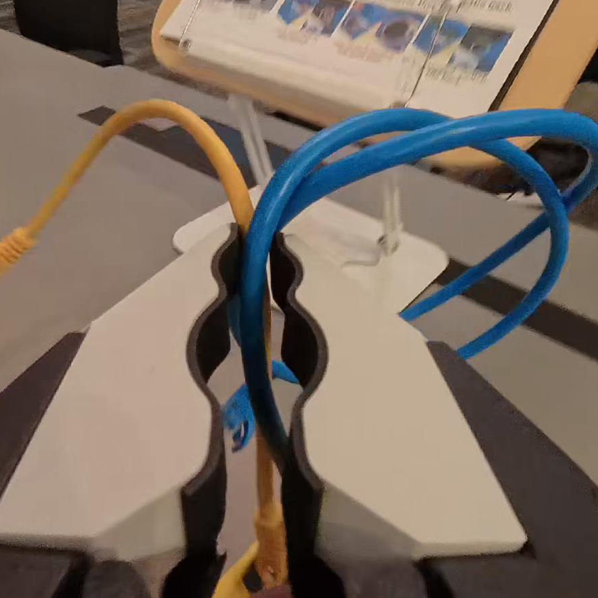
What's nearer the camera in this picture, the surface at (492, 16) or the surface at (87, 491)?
The surface at (87, 491).
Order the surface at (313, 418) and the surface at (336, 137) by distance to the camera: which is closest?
The surface at (313, 418).
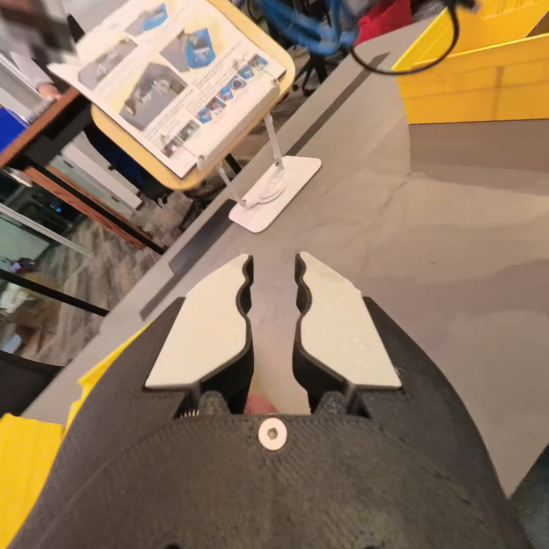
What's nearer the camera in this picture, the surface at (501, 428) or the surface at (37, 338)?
The surface at (501, 428).
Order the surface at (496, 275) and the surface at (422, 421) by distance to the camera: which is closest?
The surface at (422, 421).
